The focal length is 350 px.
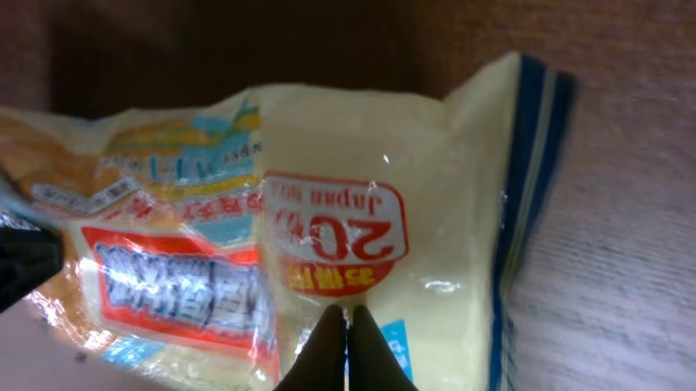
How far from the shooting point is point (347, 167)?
106 mm

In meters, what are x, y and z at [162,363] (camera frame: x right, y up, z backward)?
(-0.074, -0.069, -0.142)

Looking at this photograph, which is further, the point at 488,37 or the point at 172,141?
the point at 172,141

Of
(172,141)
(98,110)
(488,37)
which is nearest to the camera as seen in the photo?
(488,37)

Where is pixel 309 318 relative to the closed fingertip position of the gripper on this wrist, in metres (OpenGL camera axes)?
(-0.011, -0.006, -0.021)

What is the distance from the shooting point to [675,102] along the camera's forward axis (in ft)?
0.295

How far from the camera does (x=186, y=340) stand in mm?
134

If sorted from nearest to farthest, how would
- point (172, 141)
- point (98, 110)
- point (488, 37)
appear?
point (488, 37), point (172, 141), point (98, 110)

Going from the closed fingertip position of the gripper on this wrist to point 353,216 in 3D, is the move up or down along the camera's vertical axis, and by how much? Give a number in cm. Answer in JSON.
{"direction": "up", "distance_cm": 2.8}

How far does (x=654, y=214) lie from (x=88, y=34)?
8.12 inches

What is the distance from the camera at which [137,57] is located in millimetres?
136

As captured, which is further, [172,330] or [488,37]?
[172,330]

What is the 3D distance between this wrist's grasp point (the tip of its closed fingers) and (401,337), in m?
0.035

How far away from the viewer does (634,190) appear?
9.9cm

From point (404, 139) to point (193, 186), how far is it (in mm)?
70

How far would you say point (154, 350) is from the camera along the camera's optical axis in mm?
140

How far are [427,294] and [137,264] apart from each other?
0.348 feet

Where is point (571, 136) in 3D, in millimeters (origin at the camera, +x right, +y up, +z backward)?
(64, 16, -100)

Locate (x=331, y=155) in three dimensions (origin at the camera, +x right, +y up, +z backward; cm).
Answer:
(-0.4, 1.2, -10.8)

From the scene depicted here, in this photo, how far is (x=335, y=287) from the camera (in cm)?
11.2

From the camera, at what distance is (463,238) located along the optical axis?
0.115m

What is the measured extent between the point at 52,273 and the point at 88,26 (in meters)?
0.097

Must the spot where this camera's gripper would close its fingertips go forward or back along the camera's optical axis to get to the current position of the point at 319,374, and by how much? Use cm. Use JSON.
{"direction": "back", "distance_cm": 3.5}

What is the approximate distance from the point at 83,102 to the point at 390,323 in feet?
0.515

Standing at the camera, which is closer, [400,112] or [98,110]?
[400,112]

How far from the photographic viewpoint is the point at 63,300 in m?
0.142

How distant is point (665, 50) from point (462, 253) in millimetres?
75
